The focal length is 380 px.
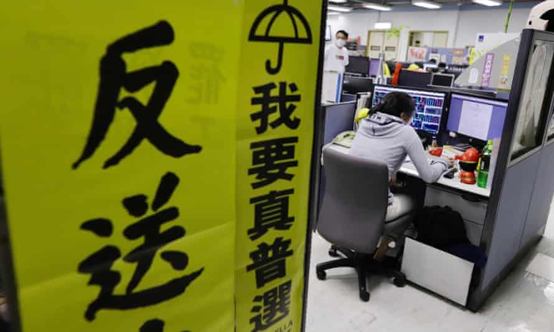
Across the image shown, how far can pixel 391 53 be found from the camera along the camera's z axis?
39.7 feet

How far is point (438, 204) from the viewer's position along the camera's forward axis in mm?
2301

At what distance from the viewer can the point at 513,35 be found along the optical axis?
7.84ft

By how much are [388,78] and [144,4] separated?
517 cm

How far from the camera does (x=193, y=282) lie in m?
0.55

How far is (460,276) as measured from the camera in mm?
2012

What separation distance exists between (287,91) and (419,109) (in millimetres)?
2350

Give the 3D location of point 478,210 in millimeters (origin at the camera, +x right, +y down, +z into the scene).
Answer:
(1116, 247, 2119)

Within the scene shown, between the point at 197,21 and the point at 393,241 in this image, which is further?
the point at 393,241

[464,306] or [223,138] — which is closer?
[223,138]

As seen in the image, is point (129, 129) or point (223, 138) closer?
point (129, 129)

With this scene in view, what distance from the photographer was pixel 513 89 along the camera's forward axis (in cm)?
177

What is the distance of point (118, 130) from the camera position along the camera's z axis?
1.42ft

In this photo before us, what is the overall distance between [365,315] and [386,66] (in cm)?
436

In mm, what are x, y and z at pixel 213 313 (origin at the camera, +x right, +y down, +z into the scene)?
(-99, 231, 598)

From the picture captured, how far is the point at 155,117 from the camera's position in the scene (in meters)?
0.46

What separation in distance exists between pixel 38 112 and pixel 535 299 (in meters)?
2.64

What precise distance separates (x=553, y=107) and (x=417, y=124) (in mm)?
810

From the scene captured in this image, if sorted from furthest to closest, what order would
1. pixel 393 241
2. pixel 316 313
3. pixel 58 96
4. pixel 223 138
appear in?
pixel 393 241
pixel 316 313
pixel 223 138
pixel 58 96

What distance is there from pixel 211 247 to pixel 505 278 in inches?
96.2

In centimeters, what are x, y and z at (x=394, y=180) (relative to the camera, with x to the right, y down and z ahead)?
(68, 9, 223)

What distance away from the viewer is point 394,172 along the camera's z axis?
7.06 ft

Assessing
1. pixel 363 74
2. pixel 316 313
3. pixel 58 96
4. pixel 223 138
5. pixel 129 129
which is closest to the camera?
pixel 58 96
